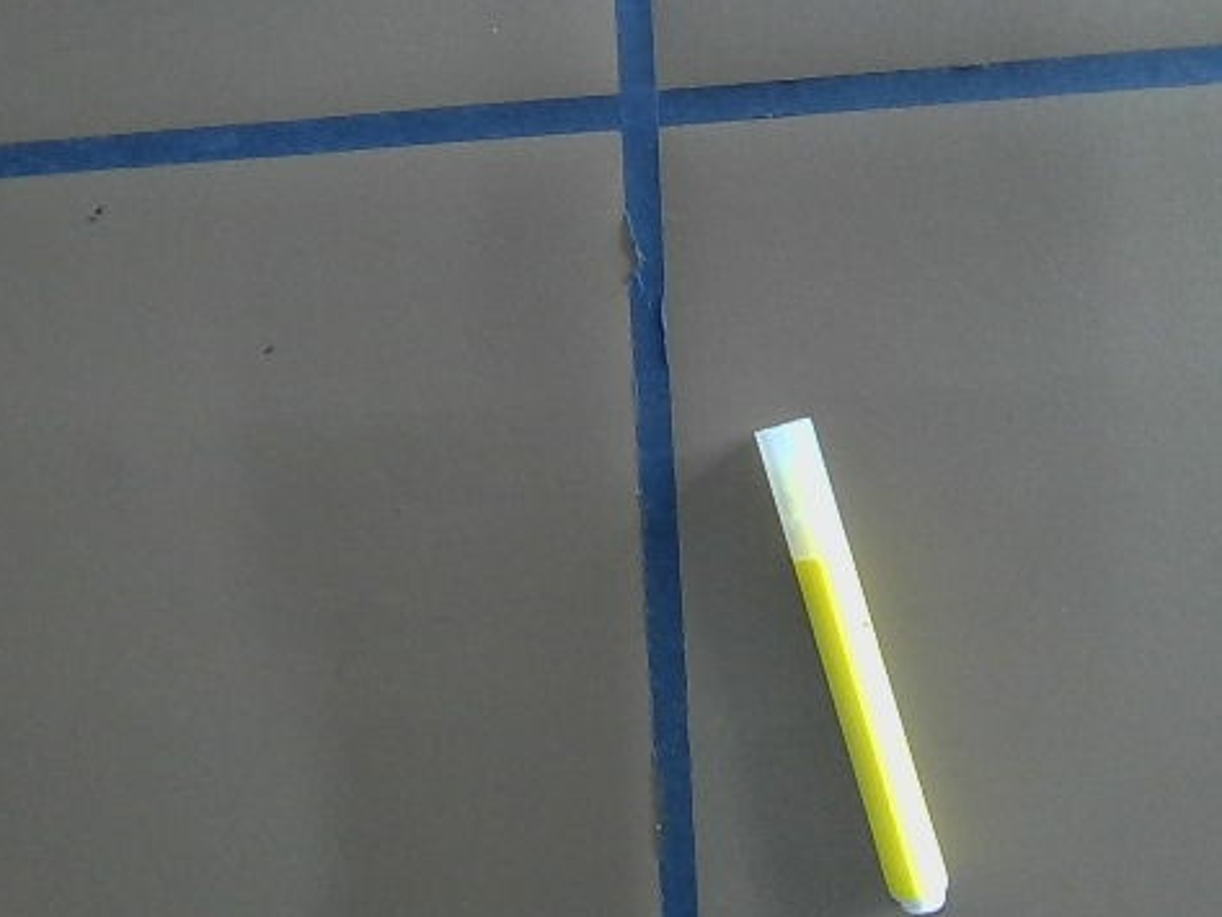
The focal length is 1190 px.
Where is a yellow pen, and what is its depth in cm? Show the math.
Pixel: (892, 796)
Edges: (784, 423), (926, 912)
Size in pixels = √((926 - 784)² + (912 - 423)²) = 509 px
Real size ≈ 13.4 cm
Depth = focal length · real size / size in pixels = 1190 · 13.4 / 509 = 31.3 cm
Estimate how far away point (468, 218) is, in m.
0.336
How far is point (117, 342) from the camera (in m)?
0.346
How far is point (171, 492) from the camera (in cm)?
34.4
